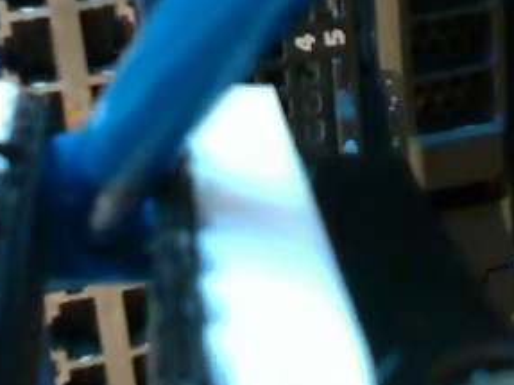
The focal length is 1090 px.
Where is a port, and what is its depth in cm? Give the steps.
Location: (74, 333)
Opposite edges: (69, 302), (79, 358)
Size in the image = sqrt((79 - 69)^2 + (358 - 302)^2) = 57 px
True size ≈ 1.2 cm
Depth = focal length * true size / size in the image = 1090 * 1.2 / 57 = 22.9 cm
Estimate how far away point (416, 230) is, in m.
0.08
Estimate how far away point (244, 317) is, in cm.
7.2
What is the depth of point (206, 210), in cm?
8.5
